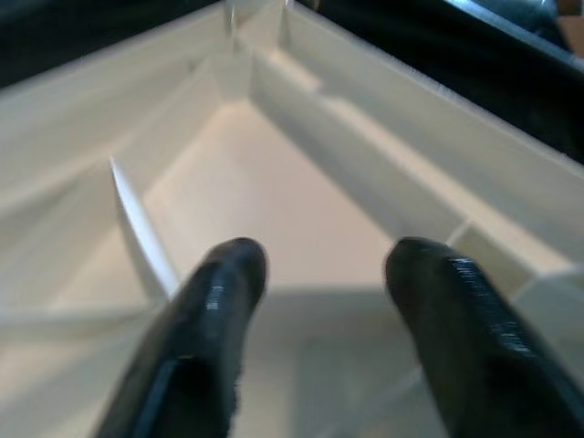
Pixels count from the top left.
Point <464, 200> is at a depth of 147 mm.
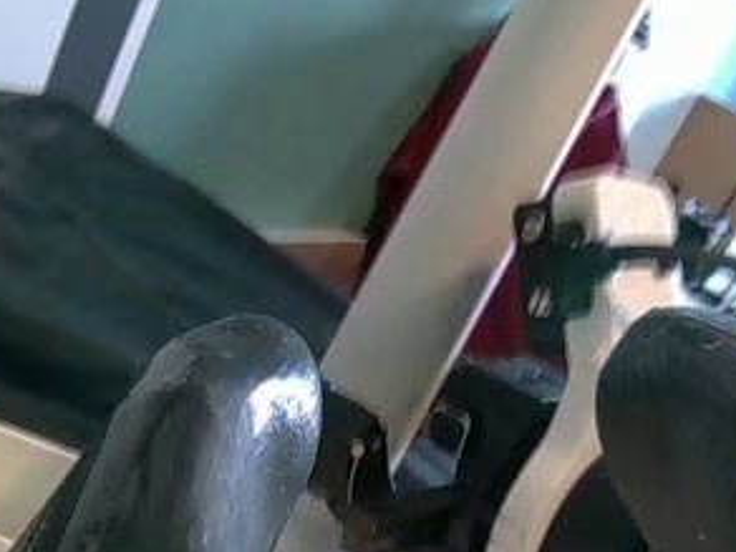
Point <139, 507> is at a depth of 65 mm.
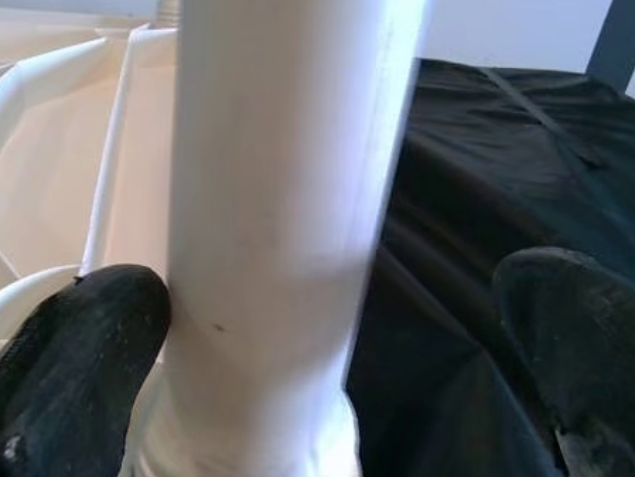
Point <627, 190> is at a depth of 362 mm.
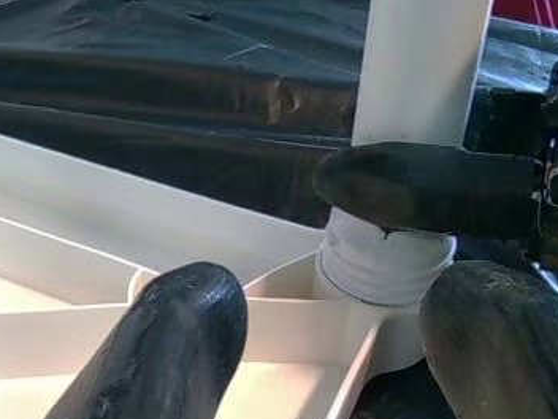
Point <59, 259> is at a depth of 238 mm.
